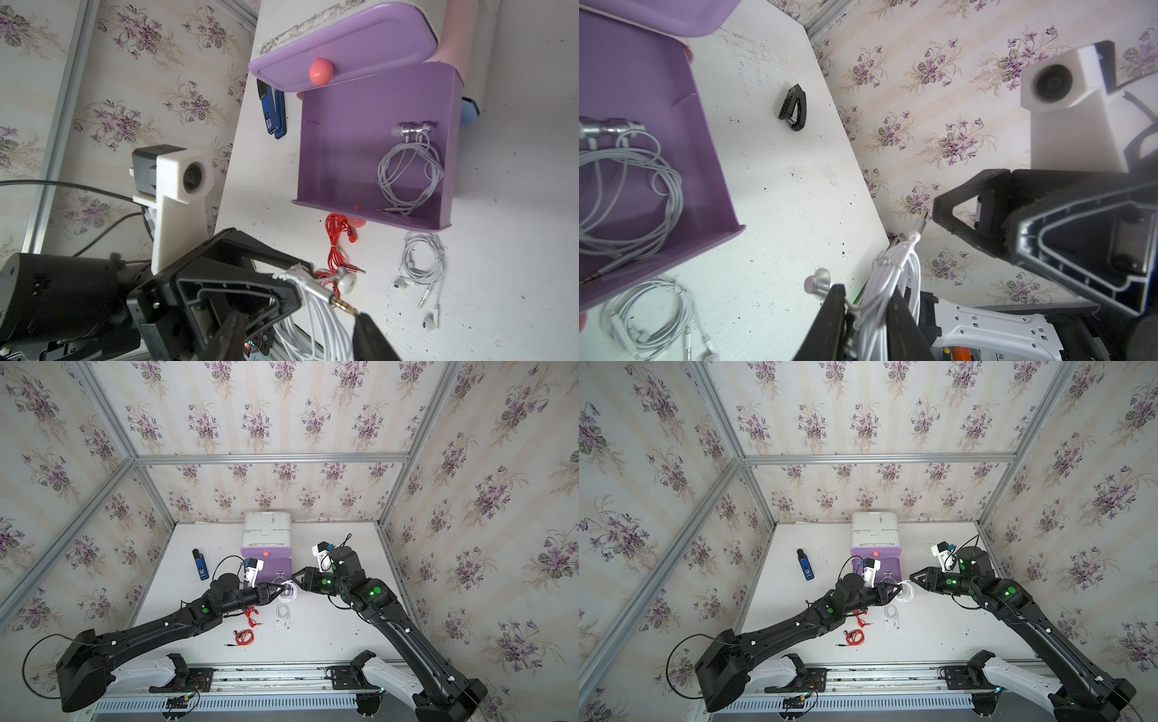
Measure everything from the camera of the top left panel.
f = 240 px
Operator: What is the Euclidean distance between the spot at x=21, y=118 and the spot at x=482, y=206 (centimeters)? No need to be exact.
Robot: approximately 83 centimeters
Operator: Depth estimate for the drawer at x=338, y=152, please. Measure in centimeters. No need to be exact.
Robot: approximately 36 centimeters
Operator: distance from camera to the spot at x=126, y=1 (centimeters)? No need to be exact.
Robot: approximately 61 centimeters
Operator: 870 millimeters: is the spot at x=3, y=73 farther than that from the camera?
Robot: no
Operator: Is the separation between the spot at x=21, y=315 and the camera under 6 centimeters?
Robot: no
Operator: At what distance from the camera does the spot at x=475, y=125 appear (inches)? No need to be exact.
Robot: approximately 12 inches
